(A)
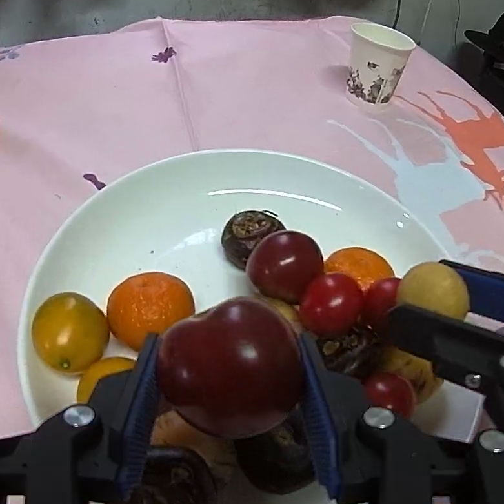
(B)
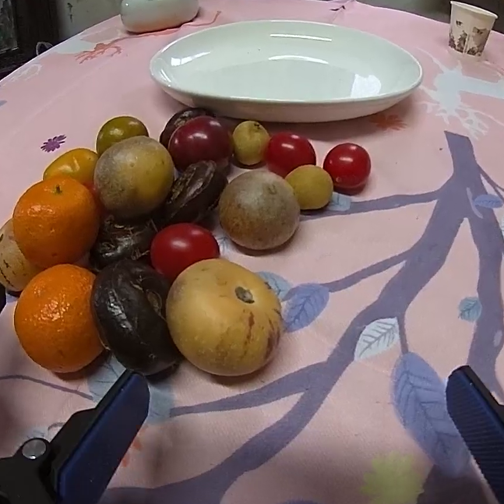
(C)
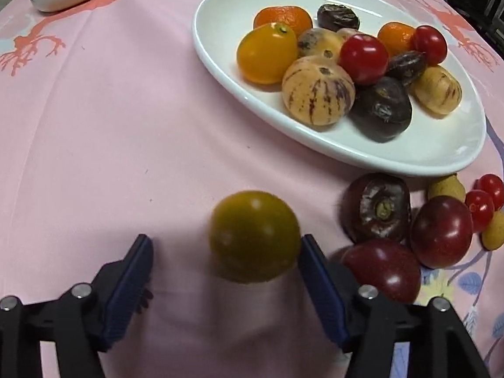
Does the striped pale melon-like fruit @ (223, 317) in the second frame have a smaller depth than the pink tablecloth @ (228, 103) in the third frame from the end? yes
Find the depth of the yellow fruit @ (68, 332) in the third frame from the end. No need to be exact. 0.16 m
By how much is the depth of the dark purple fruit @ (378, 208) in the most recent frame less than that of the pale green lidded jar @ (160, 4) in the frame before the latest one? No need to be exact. 0.31 m
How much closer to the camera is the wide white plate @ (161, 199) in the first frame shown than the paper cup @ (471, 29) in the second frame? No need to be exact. 0.12 m
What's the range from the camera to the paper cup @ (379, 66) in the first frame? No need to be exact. 0.36 m
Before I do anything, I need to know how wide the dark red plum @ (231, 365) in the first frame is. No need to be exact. 0.04 m
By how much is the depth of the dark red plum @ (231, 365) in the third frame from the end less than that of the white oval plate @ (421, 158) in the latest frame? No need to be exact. 0.05 m
